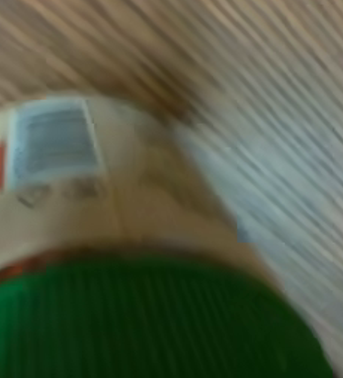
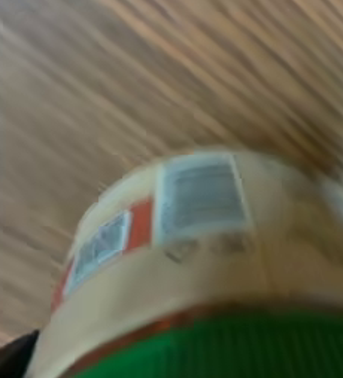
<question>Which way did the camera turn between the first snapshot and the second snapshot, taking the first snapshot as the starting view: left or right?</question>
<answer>left</answer>
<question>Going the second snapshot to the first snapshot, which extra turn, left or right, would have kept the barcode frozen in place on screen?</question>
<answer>left</answer>
